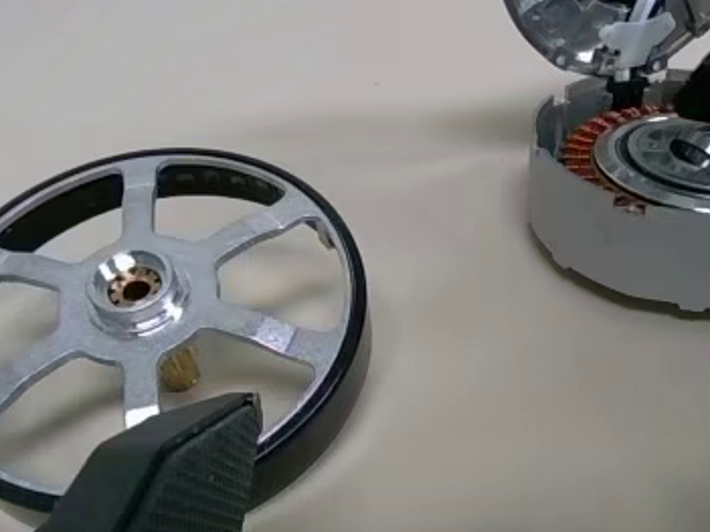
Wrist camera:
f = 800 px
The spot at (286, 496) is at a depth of 15 cm.
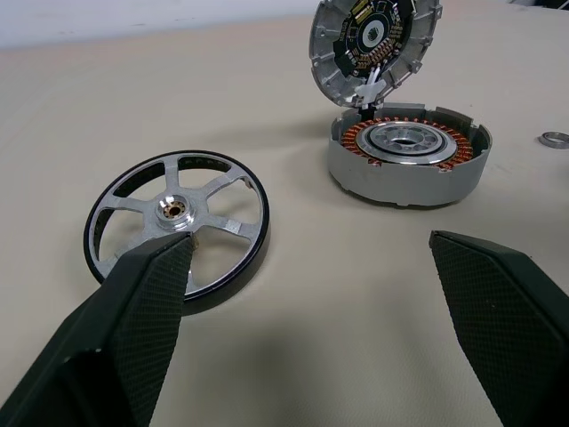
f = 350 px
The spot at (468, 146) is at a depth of 21 cm.
